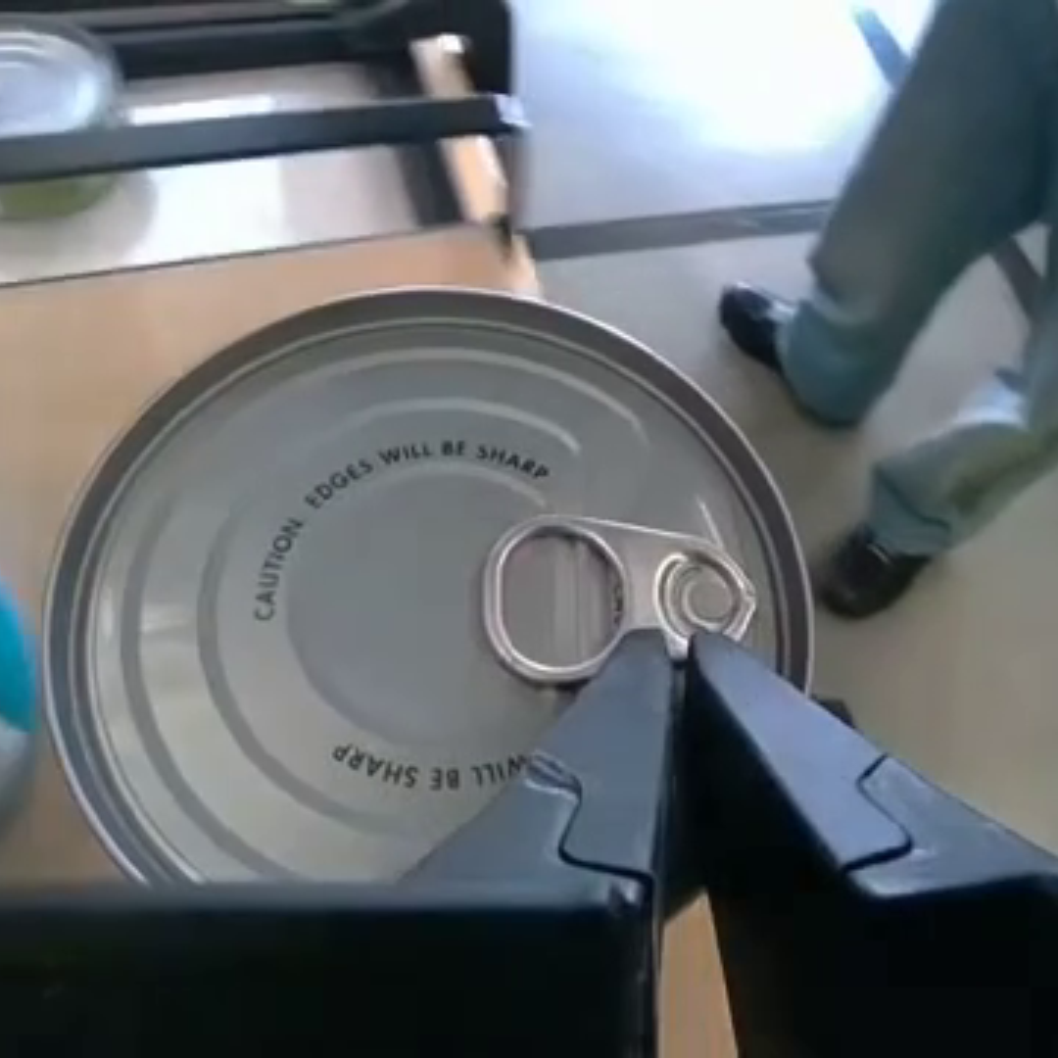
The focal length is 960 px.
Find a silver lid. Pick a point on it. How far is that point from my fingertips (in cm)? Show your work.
Where the fingertips would meet: pixel (695, 692), depth: about 10.9 cm
Silver lid: pixel (295, 718), depth: about 10.7 cm
Ahead = object depth - fingertip depth = 10.7 - 10.9 = -0.2 cm
Right of the fingertips: about -4.5 cm
Down from the fingertips: about 0.3 cm
Total distance = sqrt(ahead^2 + right^2 + down^2) = sqrt((-0.2)^2 + (-4.5)^2 + 0.3^2) = 4.5 cm
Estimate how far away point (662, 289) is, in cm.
141.6
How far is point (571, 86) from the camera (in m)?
1.61
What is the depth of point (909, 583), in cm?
118.5
